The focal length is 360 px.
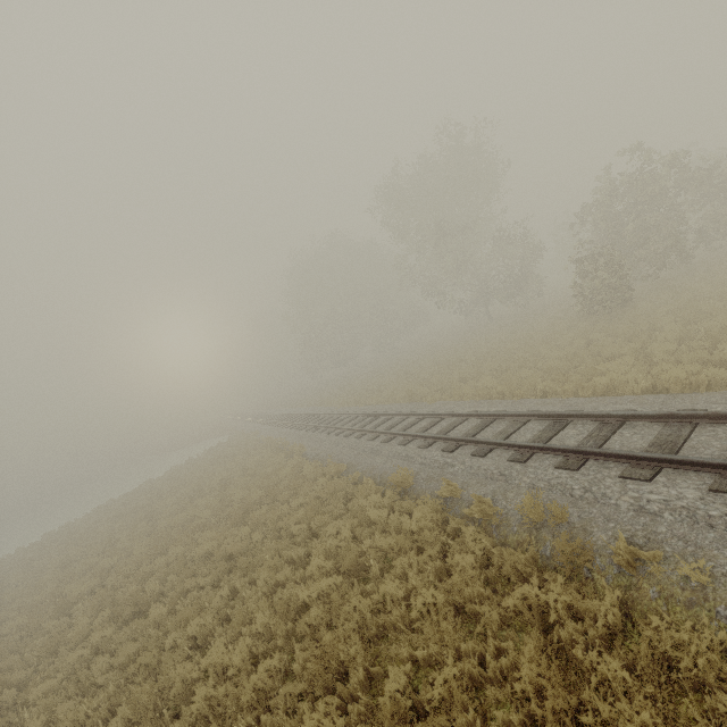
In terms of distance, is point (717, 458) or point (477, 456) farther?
point (477, 456)

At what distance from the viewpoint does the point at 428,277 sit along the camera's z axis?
113 feet

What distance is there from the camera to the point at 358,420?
18734mm

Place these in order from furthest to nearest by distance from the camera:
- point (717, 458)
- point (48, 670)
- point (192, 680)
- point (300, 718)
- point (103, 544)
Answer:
point (103, 544) > point (48, 670) > point (192, 680) > point (717, 458) > point (300, 718)

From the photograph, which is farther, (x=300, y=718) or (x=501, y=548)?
(x=501, y=548)

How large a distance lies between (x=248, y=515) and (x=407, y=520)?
7.84 metres

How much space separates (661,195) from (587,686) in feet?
78.4

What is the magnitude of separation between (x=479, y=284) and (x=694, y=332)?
22414 millimetres

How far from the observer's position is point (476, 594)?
573 centimetres

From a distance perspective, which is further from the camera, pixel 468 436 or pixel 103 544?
pixel 103 544

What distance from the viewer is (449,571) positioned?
6.92 meters

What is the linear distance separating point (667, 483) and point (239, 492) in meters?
15.2

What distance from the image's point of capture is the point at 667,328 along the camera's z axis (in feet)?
41.4

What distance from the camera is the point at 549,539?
604 cm

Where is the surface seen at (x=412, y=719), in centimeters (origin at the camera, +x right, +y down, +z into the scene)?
(64, 462, 471)

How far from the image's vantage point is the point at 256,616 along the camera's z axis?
24.7 feet

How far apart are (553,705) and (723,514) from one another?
3397mm

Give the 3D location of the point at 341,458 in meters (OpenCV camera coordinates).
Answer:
(-0.90, 3.86, 14.80)

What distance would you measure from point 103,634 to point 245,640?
5.65 metres

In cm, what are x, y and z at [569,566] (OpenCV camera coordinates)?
(296, 292, 523)

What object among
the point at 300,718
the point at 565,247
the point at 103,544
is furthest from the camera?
the point at 565,247
